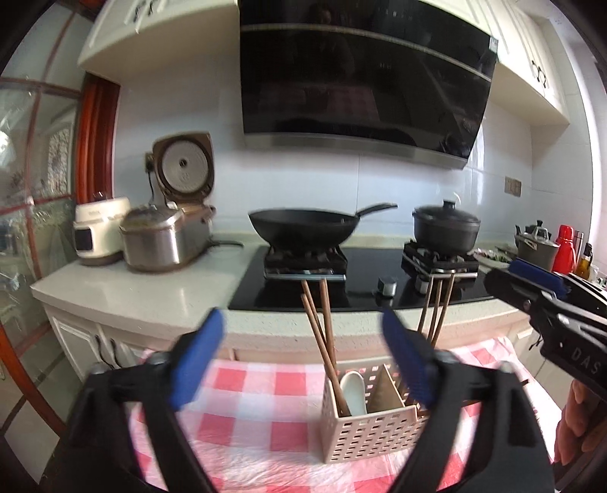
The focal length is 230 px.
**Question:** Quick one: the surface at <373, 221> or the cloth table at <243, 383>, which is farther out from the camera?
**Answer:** The surface at <373, 221> is the farther one.

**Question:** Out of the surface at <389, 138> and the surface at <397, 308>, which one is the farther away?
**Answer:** the surface at <389, 138>

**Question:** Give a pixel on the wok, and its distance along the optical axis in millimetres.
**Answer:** <304, 228>, 528 mm

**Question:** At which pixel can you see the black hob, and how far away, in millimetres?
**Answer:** <288, 292>, 529 mm

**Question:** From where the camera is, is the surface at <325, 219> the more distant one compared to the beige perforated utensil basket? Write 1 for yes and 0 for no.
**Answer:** 1

